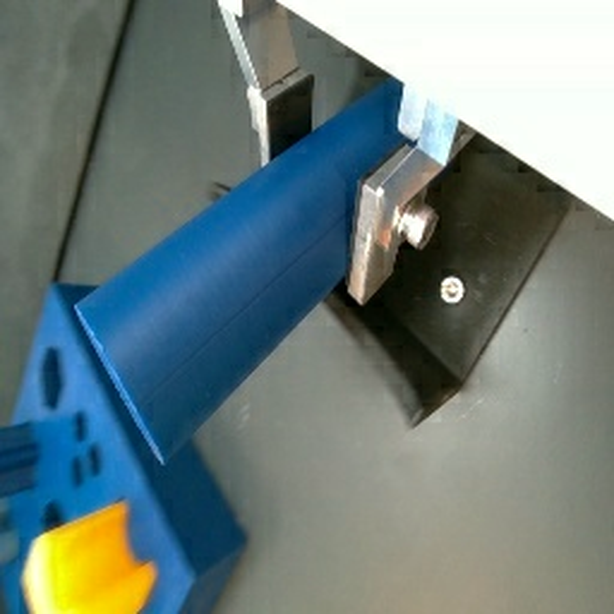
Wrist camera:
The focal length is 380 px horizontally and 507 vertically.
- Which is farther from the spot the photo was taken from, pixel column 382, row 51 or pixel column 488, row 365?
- pixel column 488, row 365
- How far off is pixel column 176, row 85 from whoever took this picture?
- ~31.1 centimeters
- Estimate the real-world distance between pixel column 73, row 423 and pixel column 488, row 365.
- ~29.6 centimeters
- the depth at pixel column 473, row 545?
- ~18.0 centimeters
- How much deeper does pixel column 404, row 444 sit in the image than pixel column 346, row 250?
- ~6.9 centimeters
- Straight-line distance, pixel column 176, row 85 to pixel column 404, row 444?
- ~27.4 centimeters
